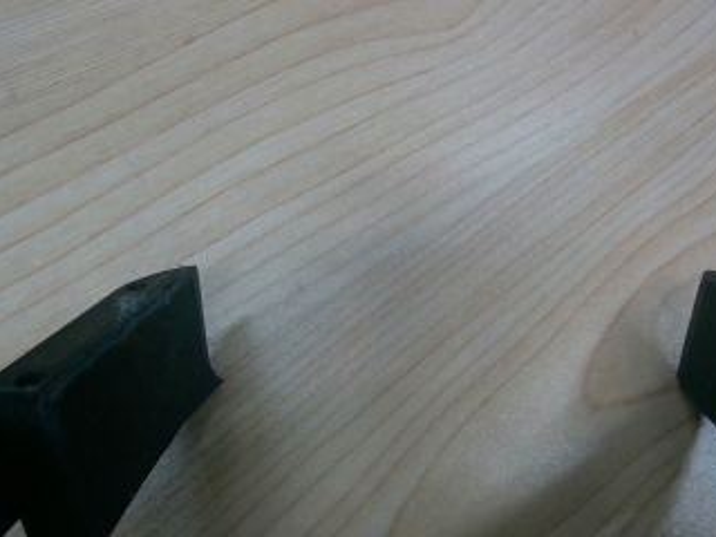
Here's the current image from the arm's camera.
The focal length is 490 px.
1. what is distance of the tabletop at pixel <428, 202> to the camera
Report lengths in inches. Format: JSON
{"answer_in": 4.4}
2. Estimate depth: the spot at pixel <383, 186>. Report lengths in inches. Format: JSON
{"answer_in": 4.5}
3. Looking at this photo, what's the depth of the spot at pixel <43, 175>? Report lengths in inches. Format: JSON
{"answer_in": 4.8}
